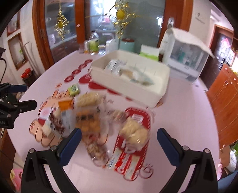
Which is farther away in this picture, the orange cracker bag at [88, 122] or the green packet at [73, 89]? Reply in plain English.
=> Of the orange cracker bag at [88, 122] and the green packet at [73, 89], the one with the larger depth is the green packet.
Please estimate how far the white tray at [134, 89] lies from the green packet at [73, 89]. In centimetres, please. Reply in plain English.
=> The white tray at [134, 89] and the green packet at [73, 89] are 24.1 centimetres apart.
Tell me: the point at [152, 68] or the white tray at [134, 89], which is nearer the camera? Reply in plain English.
=> Checking the point at [152, 68] against the white tray at [134, 89], the one with less depth is the white tray at [134, 89].
The point at [183, 130] or the point at [167, 161], farther from camera? Reply in plain English.
=> Looking at the point at [183, 130] and the point at [167, 161], the one further back is the point at [183, 130].
Compare the depth of the point at [108, 103] and the point at [152, 74]; which is closer to the camera? Reply in plain English.
=> The nearer to the camera, of the point at [108, 103] and the point at [152, 74], is the point at [108, 103].
Tell me the distance from the camera to the point at [110, 90]. In centimetres, please. Reply in plain English.
=> The z-distance from the camera to the point at [110, 90] is 36.7 centimetres.
What's the camera depth reading for the point at [113, 166]? In centimetres, please. Reply in plain English.
=> The distance from the camera to the point at [113, 166] is 18.1 centimetres.
